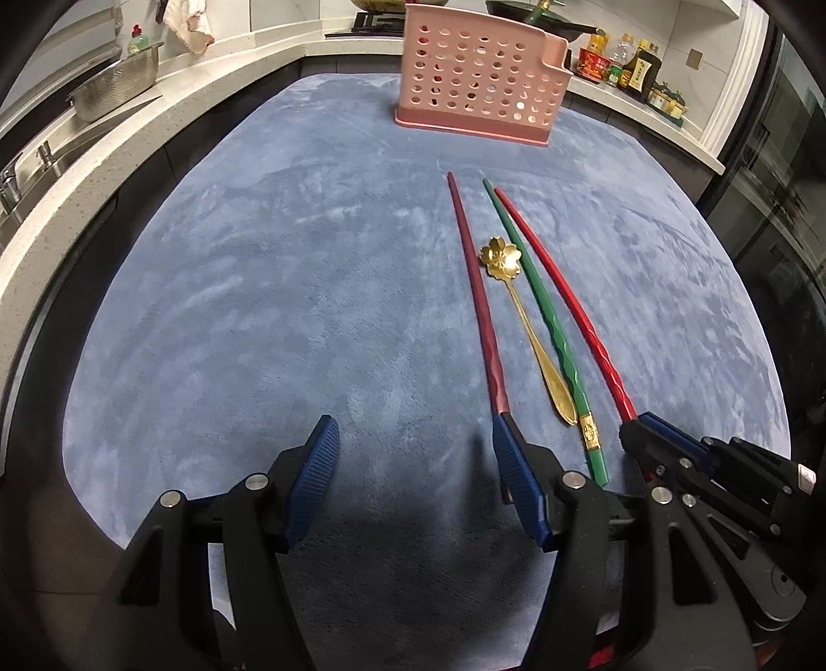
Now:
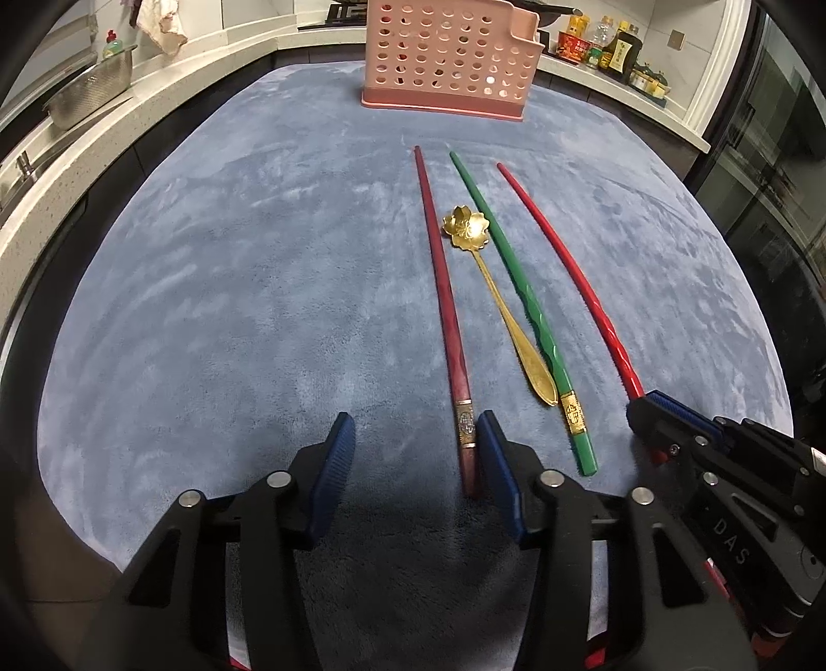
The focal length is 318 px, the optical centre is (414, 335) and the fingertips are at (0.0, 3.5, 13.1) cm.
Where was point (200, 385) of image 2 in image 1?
[251, 395]
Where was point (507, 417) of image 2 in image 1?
[533, 434]
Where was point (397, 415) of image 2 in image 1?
[441, 429]
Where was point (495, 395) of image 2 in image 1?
[524, 414]
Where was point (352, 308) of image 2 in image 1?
[399, 330]
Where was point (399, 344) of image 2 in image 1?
[442, 366]
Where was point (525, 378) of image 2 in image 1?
[549, 399]
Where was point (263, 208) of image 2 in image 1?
[309, 226]
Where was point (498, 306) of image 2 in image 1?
[528, 334]
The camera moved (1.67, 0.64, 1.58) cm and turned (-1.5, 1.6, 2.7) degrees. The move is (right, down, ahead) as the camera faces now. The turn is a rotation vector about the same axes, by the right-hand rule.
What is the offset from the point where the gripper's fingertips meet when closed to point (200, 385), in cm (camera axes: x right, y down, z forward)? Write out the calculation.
In image 1: (251, 395)
Lens distortion: too large to triangulate
Depth ≈ 12.1 cm
Right of the camera ≈ -9.8 cm
Down from the camera ≈ 2.3 cm
From the fingertips = (right, down, depth) − fingertips = (-9.8, 2.3, 12.1) − (0.0, 3.5, 13.1) = (-9.8, -1.2, -1.0) cm
Between the fingers? no
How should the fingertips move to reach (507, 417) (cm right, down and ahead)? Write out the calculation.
In image 1: (533, 434)
Lens distortion: too large to triangulate
Depth ≈ 12.9 cm
Right of the camera ≈ 4.0 cm
Down from the camera ≈ 3.5 cm
From the fingertips = (right, down, depth) − fingertips = (4.0, 3.5, 12.9) − (0.0, 3.5, 13.1) = (4.0, 0.0, -0.2) cm
Between the fingers? maybe
